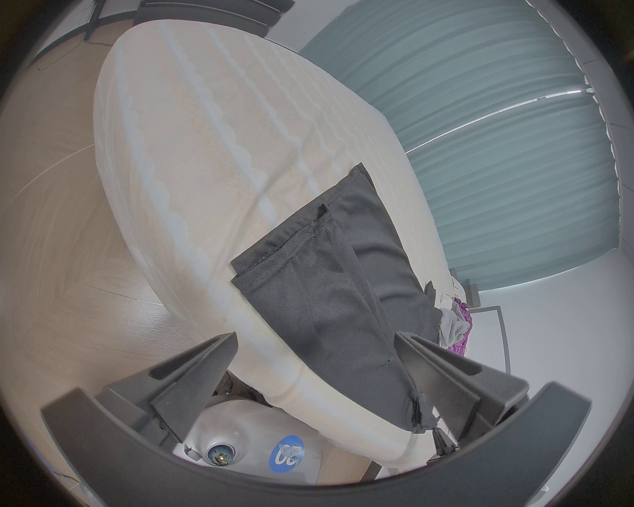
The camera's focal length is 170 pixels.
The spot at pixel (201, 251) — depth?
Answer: 10.8 centimeters
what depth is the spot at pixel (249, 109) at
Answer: 14.9 centimeters
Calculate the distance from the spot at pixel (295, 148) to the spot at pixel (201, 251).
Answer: 15.9 centimeters
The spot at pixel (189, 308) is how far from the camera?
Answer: 10.9 centimeters
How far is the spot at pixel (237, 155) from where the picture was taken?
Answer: 13.2 centimeters
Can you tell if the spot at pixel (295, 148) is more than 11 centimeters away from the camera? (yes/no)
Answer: Yes
